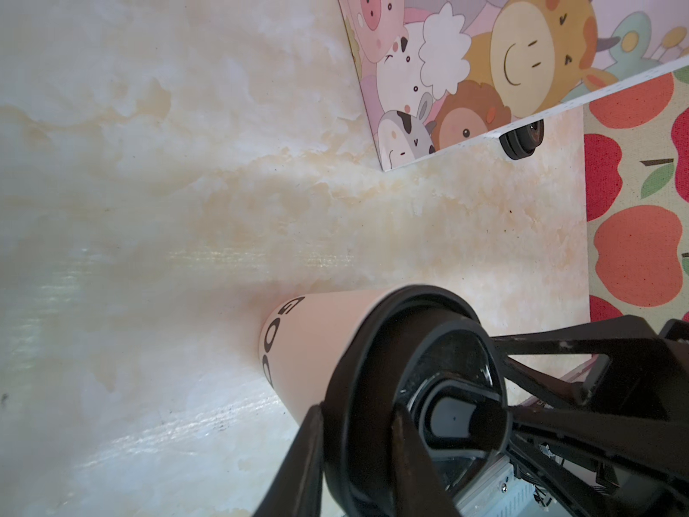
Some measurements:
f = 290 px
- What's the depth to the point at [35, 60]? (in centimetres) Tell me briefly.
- The point at [35, 60] sits 13.9 cm from the camera.
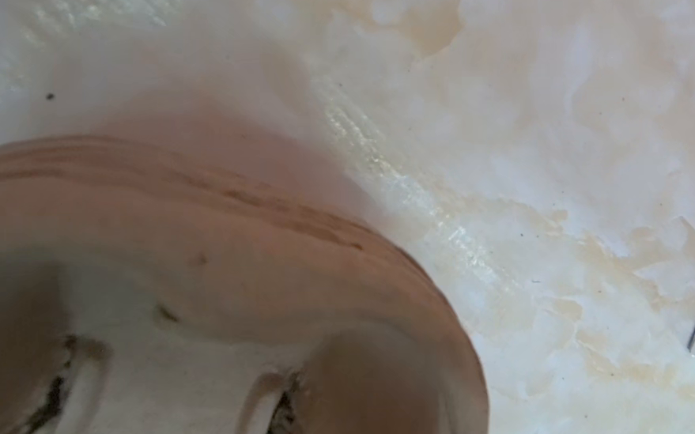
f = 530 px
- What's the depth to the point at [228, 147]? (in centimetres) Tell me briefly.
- The point at [228, 147] sits 15.4 cm from the camera.
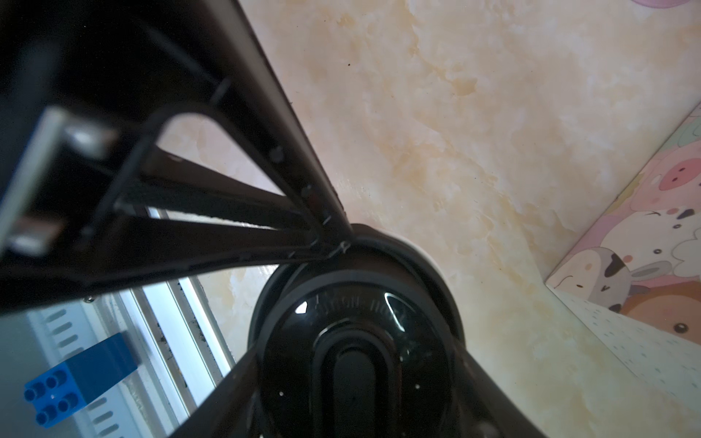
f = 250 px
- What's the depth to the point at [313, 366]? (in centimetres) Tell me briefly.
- The point at [313, 366] sits 7.8 cm from the camera.
